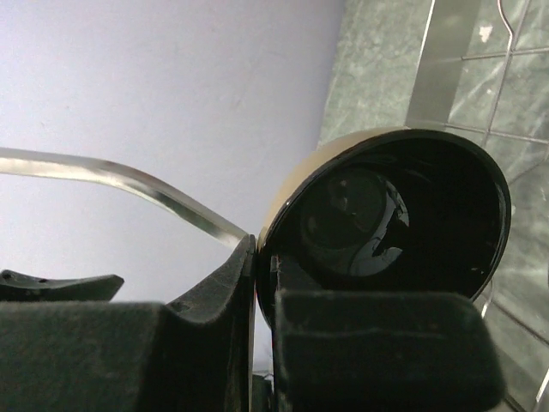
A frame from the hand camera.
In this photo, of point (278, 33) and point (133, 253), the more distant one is point (133, 253).
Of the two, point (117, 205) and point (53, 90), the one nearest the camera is point (53, 90).
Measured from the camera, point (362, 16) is 0.46m away.
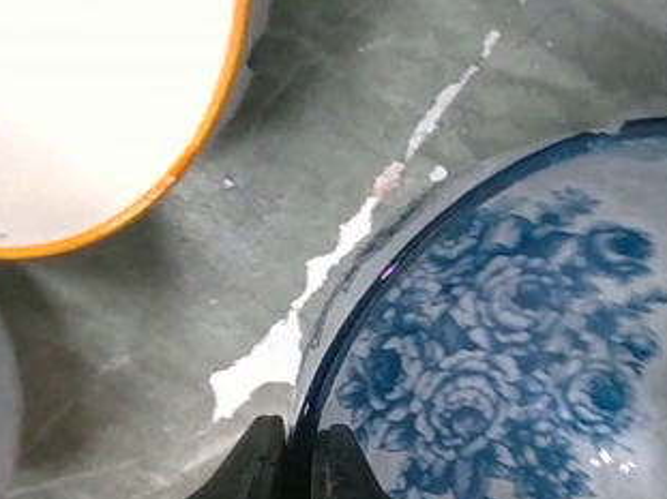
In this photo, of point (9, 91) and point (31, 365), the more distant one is point (31, 365).
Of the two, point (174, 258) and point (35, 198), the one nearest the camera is point (35, 198).
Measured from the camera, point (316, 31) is 0.20m away.
